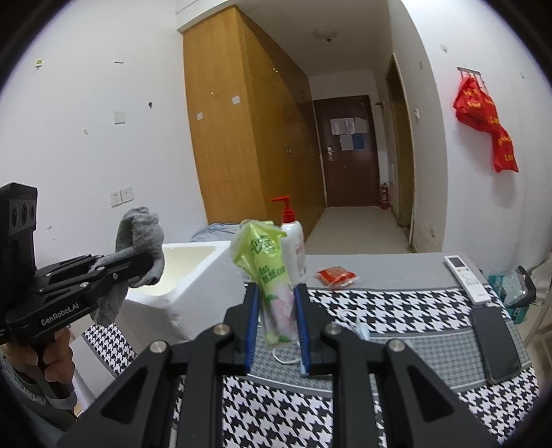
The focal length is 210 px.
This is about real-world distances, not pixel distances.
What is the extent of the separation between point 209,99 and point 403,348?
5.964 feet

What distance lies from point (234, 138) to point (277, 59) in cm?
136.3

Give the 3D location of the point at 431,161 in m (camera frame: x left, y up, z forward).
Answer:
(-1.114, 0.526, 1.149)

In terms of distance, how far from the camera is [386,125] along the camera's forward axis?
103.00 inches

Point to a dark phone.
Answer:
[495, 344]

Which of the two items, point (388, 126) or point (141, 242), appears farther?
point (388, 126)

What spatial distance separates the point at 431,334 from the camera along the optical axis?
24.6cm

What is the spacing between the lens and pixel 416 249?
5.595 ft

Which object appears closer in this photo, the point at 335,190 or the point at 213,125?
the point at 213,125

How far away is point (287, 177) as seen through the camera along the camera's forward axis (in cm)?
201.1

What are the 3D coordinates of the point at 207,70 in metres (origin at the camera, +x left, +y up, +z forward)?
(0.568, 1.344, 1.271)

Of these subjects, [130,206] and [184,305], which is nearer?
[184,305]

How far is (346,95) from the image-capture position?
3017 millimetres

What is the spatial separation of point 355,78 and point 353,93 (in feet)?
1.043

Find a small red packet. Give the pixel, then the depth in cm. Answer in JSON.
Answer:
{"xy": [336, 277], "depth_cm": 42.7}

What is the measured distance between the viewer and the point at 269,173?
5.378 feet

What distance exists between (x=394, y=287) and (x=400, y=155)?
2479mm

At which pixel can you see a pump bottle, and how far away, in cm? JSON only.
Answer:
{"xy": [293, 248], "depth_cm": 42.0}

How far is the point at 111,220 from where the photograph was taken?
0.978m

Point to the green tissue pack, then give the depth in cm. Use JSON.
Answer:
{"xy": [267, 272], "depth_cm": 11.3}

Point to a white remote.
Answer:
(465,279)

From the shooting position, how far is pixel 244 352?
0.230 ft
